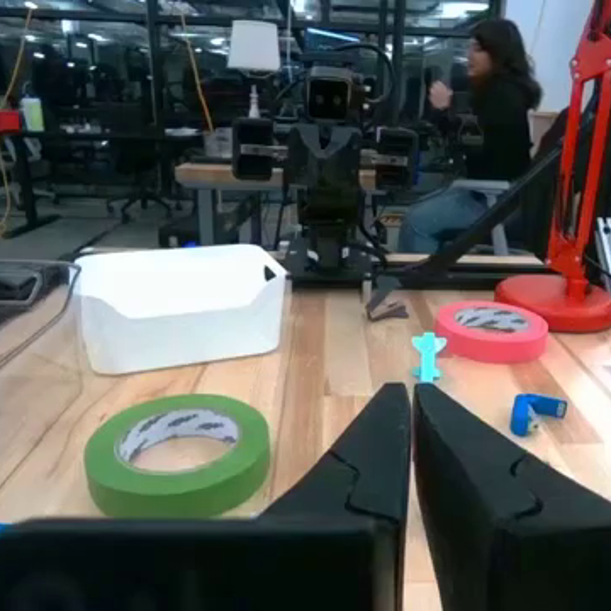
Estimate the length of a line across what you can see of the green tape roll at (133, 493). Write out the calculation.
Physical span ≈ 11.6 cm
Edges: (85, 456), (269, 456)
Span in the image = 269 - 85 = 184 px
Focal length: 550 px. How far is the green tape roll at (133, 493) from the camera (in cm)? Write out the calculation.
Depth = focal length · physical span / span in the image = 550 · 11.6 / 184 = 34.7 cm
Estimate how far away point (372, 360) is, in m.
0.551
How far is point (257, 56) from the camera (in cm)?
259.9
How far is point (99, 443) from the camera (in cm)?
36.3
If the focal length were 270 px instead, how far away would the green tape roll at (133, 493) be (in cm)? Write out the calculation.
Depth = focal length · physical span / span in the image = 270 · 11.6 / 184 = 17.0 cm
